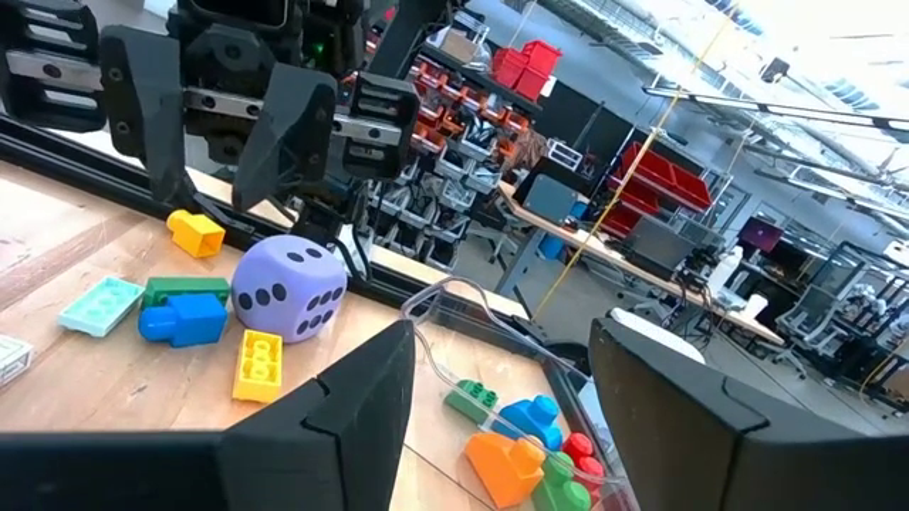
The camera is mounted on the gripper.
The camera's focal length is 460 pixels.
Question: If the purple die near (289, 284) had to be moved to sit on the centre marker, should it go right or left?
Answer: Right

Question: If the photo were flipped upside down, which of the green brick near (165, 286) or the yellow brick near (257, 378) would end up nearer the bottom edge?
Answer: The green brick

Question: Would rotating the camera to the right push the yellow brick near (257, 378) further from the centre of view?
Answer: Yes

Question: If the yellow brick near (257, 378) were moved farther out on its current side of the gripper, which way would it go in the image, left or right?
Answer: Left

Question: Sweeping a ruler's edge top-to-bottom across the picture, which object does it meet first, the yellow brick near (257, 378) or the purple die near (289, 284)?
Answer: The purple die

